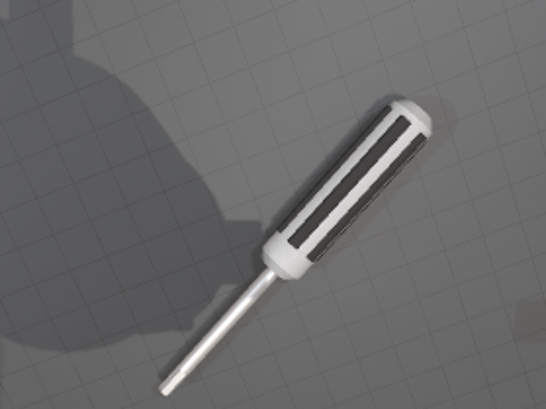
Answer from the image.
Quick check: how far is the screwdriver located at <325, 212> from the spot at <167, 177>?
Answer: 5.0cm
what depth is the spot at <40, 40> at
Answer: 21.6cm
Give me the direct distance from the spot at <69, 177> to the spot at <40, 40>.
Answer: 4.1cm
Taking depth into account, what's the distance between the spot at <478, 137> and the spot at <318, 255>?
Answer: 6.1cm
